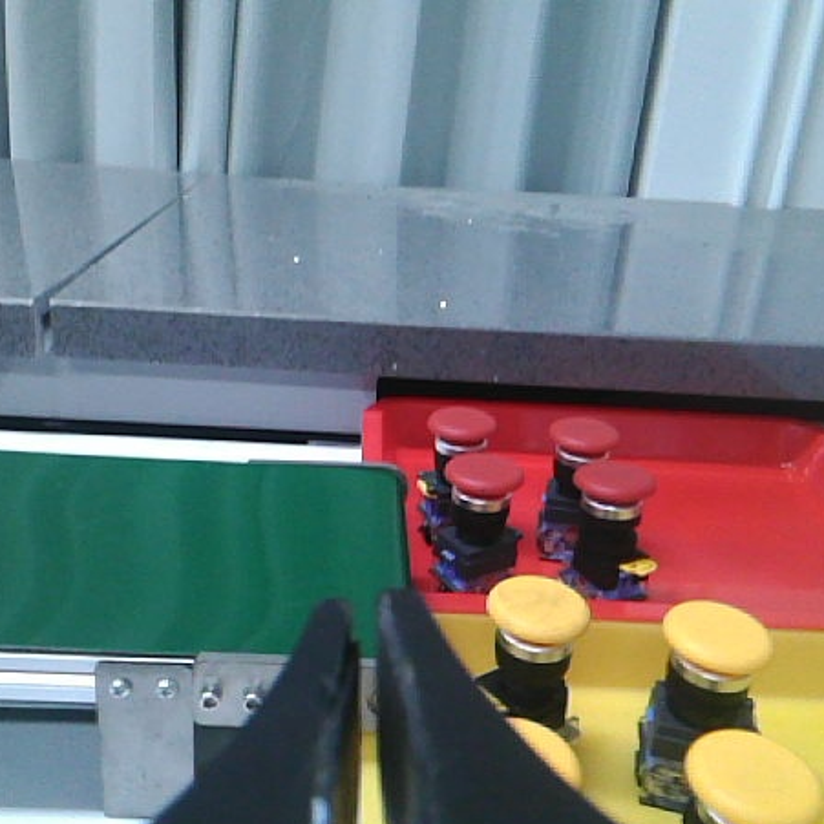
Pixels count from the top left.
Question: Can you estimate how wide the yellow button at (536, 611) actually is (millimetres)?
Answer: 37 millimeters

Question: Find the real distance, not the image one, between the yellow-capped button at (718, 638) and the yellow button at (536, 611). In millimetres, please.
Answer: 63 millimeters

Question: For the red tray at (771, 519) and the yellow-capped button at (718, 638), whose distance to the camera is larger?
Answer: the red tray

